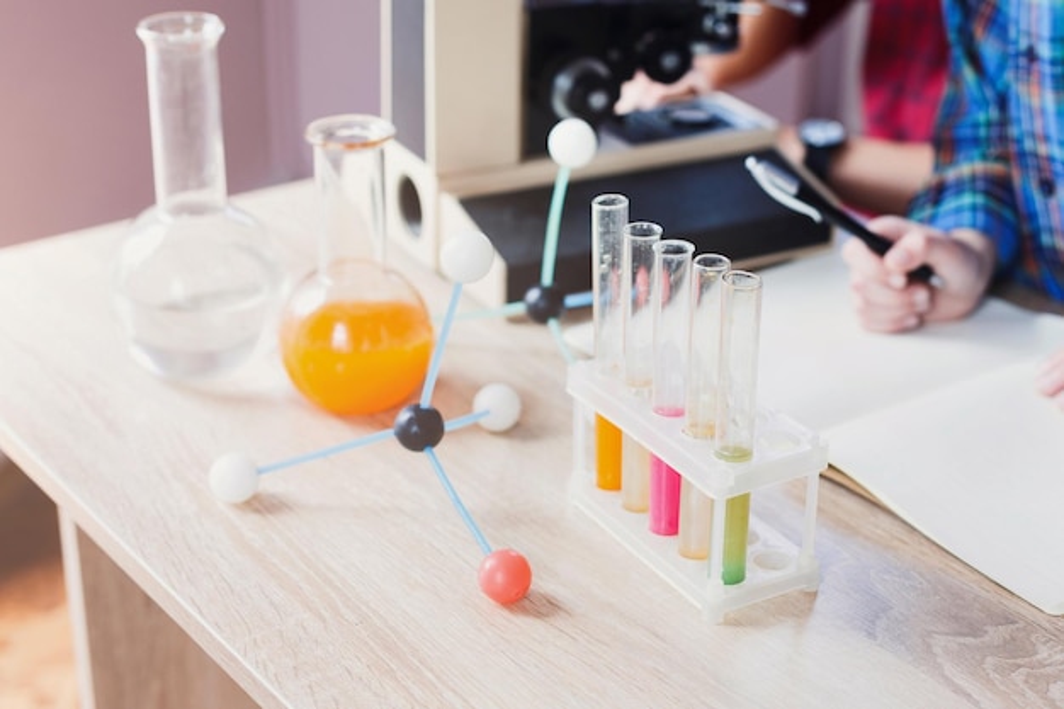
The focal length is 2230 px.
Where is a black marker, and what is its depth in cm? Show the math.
Position in the image: (823, 209)
Opposite edges: (747, 162), (939, 283)
Apparent span = sqrt((939 - 747)^2 + (283 - 162)^2) = 227 px
True span: about 10.9 cm
Depth = focal length * true span / apparent span = 2230 * 10.9 / 227 = 107.1 cm
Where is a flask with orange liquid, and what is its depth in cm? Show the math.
Position in the image: (356, 284)
Opposite edges: (349, 114), (359, 414)
Apparent span = sqrt((359 - 349)^2 + (414 - 114)^2) = 300 px
True span: about 13.5 cm
Depth = focal length * true span / apparent span = 2230 * 13.5 / 300 = 100.3 cm
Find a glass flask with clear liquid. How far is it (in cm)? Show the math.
Position in the image: (192, 220)
Opposite edges: (179, 12), (199, 376)
Apparent span = sqrt((199 - 179)^2 + (376 - 12)^2) = 365 px
True span: about 17.0 cm
Depth = focal length * true span / apparent span = 2230 * 17.0 / 365 = 103.9 cm
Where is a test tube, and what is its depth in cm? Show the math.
Position in the image: (738, 403)
Opposite edges: (735, 580), (741, 271)
Apparent span = sqrt((741 - 735)^2 + (580 - 271)^2) = 309 px
True span: about 12.0 cm
Depth = focal length * true span / apparent span = 2230 * 12.0 / 309 = 86.6 cm
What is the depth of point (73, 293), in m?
1.139
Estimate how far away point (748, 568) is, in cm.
90.2
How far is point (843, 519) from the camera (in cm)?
94.6
